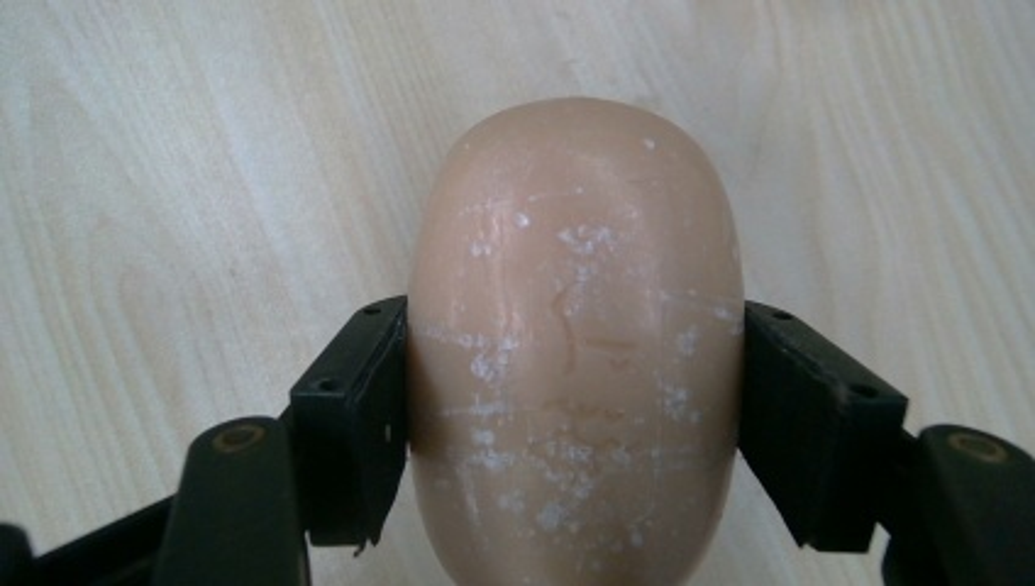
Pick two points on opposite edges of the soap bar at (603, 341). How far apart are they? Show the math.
True size ~ 5.2 cm
Edges: (408, 341), (740, 341)
Apparent size = 740 - 408 = 332 px
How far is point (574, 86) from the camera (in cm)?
14.6
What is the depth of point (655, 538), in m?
0.075
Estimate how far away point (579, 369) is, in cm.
7.2
